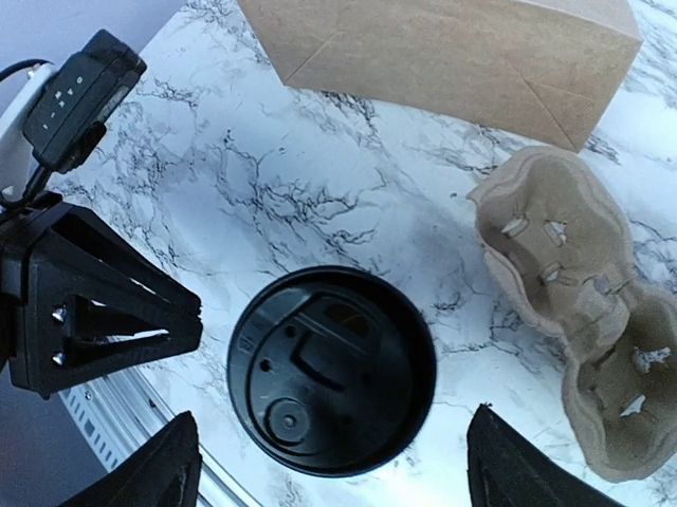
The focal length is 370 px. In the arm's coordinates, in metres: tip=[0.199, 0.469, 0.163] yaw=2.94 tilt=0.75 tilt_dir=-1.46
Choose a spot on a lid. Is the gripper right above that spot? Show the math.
Lid: pixel (332, 364)
Where the gripper would land: (356, 414)
Offset right in the picture ≈ -0.009 m
Offset up in the picture ≈ 0.018 m
Picture right, in the arm's axes = (cos(yaw), sin(yaw)) = (cos(2.94), sin(2.94)) = (-0.980, 0.200)
Picture up, in the arm's axes = (-sin(yaw), cos(yaw)) = (-0.200, -0.980)
Move = offset right × picture right + offset up × picture up = -0.009 × (-0.980, 0.200) + 0.018 × (-0.200, -0.980) = (0.005, -0.019) m
New position = tip + move = (0.199, 0.469) + (0.005, -0.019) = (0.204, 0.450) m
Distance to move = √(0.005² + (-0.019)²) = 0.01965 m
Lined up (within 0.02 m)? 0.01965 < 0.02, so yes
